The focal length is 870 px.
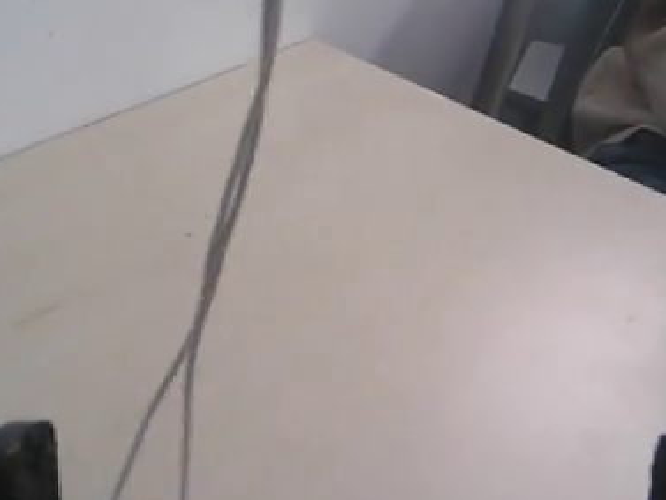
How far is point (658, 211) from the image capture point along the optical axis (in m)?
0.705

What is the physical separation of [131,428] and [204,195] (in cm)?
22.0

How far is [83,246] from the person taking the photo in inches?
21.58

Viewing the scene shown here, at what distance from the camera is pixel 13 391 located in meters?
0.446

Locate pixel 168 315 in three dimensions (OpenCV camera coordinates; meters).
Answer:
(-0.096, 0.038, 0.509)

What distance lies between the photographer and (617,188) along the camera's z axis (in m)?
0.724

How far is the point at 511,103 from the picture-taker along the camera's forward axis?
3.637 ft

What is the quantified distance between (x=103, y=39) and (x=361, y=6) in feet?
1.213

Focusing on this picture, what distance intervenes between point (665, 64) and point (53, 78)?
63.7cm

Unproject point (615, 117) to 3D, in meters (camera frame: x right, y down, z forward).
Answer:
(0.326, -0.153, 0.999)

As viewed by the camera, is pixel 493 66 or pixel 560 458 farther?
pixel 493 66

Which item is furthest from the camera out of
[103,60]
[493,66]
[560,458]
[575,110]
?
[493,66]

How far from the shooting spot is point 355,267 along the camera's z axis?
22.60 inches

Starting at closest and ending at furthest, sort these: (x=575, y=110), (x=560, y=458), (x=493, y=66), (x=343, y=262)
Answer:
(x=560, y=458) < (x=343, y=262) < (x=575, y=110) < (x=493, y=66)

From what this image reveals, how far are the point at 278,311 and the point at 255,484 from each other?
13.0 centimetres

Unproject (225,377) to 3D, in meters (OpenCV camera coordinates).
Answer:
(-0.059, 0.069, 0.476)

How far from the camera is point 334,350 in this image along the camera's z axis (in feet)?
1.661

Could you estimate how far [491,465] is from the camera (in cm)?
45.3

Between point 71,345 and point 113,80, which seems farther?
point 113,80

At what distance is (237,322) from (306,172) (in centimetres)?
18.6

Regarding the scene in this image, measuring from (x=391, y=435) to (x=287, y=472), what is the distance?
0.063 metres

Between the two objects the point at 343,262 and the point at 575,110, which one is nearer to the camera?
the point at 343,262

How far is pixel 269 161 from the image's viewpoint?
2.186 feet
